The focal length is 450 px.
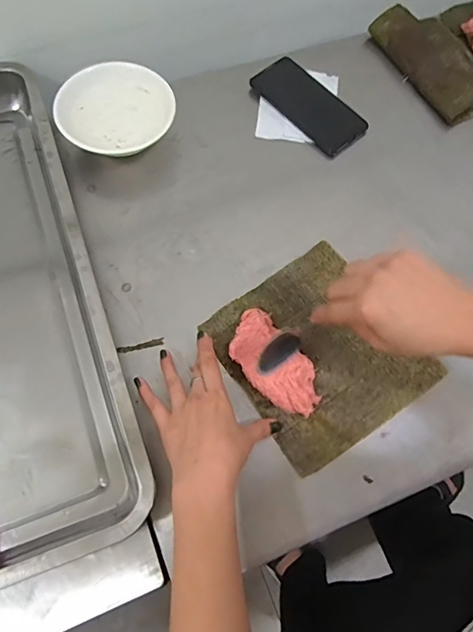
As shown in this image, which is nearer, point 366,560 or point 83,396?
point 83,396

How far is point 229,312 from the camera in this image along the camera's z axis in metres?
0.51

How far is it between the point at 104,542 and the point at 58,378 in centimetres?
17.5

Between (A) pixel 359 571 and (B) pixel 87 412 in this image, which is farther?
(A) pixel 359 571

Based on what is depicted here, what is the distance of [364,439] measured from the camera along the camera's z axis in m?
0.46

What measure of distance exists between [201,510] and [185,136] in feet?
1.55

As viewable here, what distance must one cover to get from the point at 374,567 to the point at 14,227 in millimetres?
1047

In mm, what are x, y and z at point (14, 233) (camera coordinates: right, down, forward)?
(-264, -98, 539)

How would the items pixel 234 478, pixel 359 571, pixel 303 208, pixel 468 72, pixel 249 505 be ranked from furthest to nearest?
pixel 359 571 → pixel 468 72 → pixel 303 208 → pixel 249 505 → pixel 234 478

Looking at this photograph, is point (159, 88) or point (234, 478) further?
point (159, 88)

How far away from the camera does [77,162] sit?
1.924 ft

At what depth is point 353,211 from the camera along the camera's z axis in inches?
22.31

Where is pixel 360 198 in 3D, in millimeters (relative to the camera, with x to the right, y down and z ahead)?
(158, -149, 579)

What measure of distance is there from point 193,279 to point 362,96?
36.9 cm

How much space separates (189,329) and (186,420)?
12.7 cm

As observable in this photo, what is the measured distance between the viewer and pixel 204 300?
518 millimetres

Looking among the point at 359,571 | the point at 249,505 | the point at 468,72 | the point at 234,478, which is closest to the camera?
the point at 234,478

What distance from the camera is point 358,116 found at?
62.4cm

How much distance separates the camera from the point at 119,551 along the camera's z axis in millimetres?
422

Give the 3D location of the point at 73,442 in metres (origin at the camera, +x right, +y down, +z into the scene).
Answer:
(-0.162, 0.125, 0.451)

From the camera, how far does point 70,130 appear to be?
559mm

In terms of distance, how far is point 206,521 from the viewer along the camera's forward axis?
0.33 meters

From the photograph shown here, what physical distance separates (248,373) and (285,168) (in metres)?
0.28
